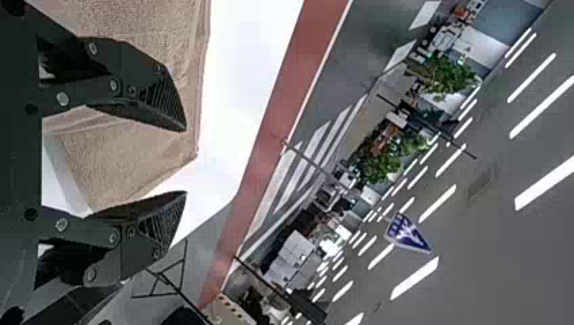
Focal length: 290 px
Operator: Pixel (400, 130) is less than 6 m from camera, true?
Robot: No
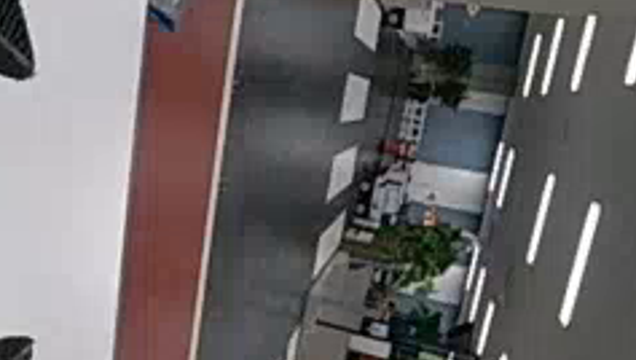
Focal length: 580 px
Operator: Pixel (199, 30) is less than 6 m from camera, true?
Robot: Yes
